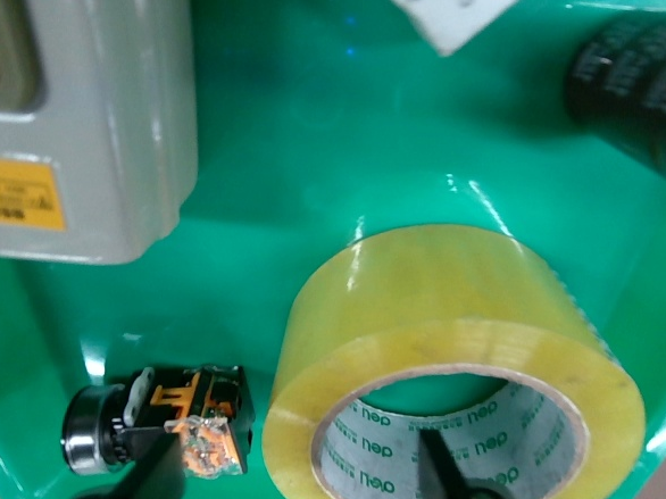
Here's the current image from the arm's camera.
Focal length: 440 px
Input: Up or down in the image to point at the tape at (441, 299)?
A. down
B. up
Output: B
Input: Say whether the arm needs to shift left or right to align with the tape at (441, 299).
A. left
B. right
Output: B
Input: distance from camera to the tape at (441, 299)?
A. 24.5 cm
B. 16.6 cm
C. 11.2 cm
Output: C
